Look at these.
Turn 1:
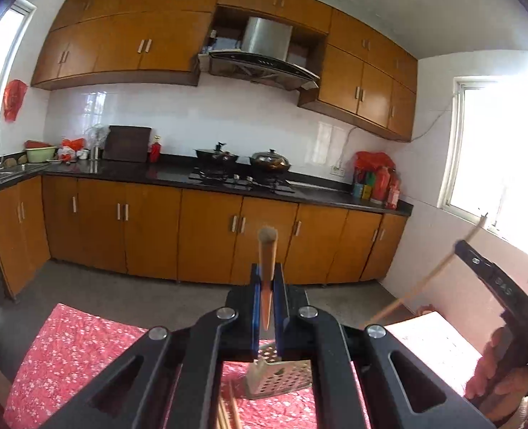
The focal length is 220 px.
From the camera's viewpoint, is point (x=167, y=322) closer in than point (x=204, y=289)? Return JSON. {"answer": true}
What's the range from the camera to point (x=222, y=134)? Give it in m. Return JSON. {"answer_m": 1.74}
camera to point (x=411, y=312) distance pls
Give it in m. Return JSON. {"answer_m": 1.54}
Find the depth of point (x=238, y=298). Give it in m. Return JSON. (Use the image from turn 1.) {"answer_m": 0.09}
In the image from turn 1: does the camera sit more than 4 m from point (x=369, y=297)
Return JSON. {"answer": false}
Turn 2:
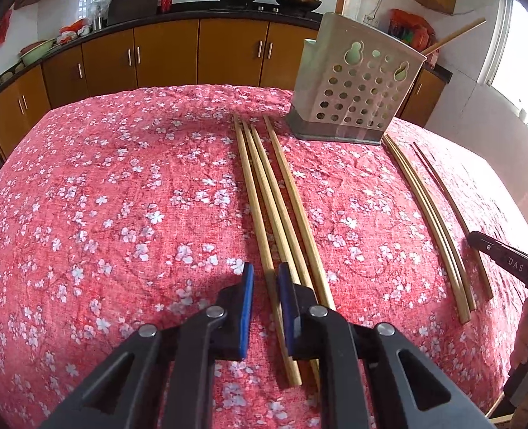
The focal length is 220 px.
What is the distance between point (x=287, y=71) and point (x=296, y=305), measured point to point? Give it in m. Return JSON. {"answer_m": 1.41}
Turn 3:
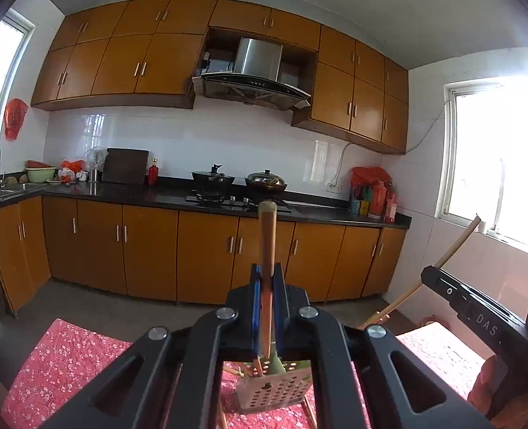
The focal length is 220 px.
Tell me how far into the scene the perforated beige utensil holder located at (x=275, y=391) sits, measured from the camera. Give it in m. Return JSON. {"answer_m": 0.27}
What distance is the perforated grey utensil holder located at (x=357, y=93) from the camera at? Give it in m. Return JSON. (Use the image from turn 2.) {"answer_m": 0.19}
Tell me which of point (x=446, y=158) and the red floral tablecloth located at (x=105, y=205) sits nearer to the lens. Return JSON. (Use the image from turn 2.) {"answer": "red floral tablecloth located at (x=105, y=205)"}
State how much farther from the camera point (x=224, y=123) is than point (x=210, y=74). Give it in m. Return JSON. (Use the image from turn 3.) {"answer_m": 0.53}
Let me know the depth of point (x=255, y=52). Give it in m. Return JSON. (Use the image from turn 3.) {"answer_m": 1.38}
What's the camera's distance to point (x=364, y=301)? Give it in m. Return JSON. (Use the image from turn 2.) {"answer_m": 0.13}
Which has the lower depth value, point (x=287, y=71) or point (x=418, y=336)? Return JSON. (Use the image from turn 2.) {"answer": "point (x=418, y=336)"}
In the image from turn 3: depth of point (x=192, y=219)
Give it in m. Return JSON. {"answer_m": 1.31}
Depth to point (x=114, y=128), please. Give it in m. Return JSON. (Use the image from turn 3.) {"answer_m": 1.53}
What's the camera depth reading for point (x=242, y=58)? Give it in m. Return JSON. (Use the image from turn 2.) {"answer_m": 1.04}
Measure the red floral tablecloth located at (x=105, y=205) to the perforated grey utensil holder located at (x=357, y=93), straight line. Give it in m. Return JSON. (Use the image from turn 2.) {"answer_m": 0.26}
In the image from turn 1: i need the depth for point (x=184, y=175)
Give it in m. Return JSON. {"answer_m": 1.40}
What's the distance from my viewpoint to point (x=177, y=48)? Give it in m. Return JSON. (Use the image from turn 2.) {"answer_m": 0.91}
